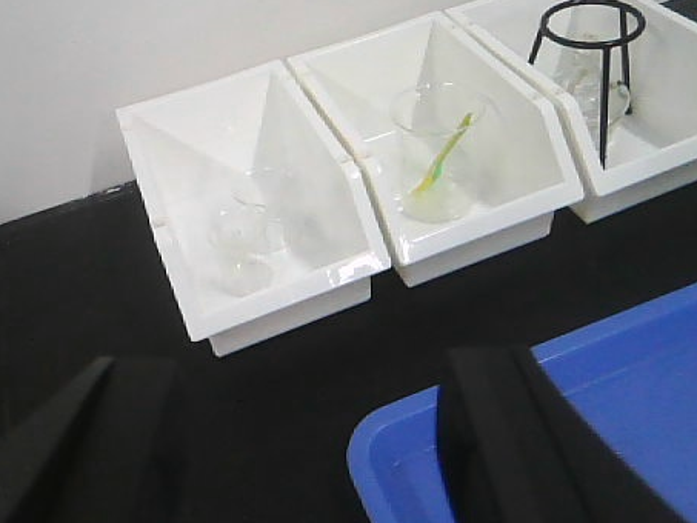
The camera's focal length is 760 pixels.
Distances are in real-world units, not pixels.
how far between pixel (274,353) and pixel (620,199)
30.4 centimetres
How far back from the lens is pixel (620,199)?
62.6 centimetres
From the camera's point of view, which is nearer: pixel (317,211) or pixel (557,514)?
pixel (557,514)
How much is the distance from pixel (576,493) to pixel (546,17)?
60.3 centimetres
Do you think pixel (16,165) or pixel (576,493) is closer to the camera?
pixel (576,493)
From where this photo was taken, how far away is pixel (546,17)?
63.1 centimetres
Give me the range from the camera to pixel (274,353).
57.8 centimetres
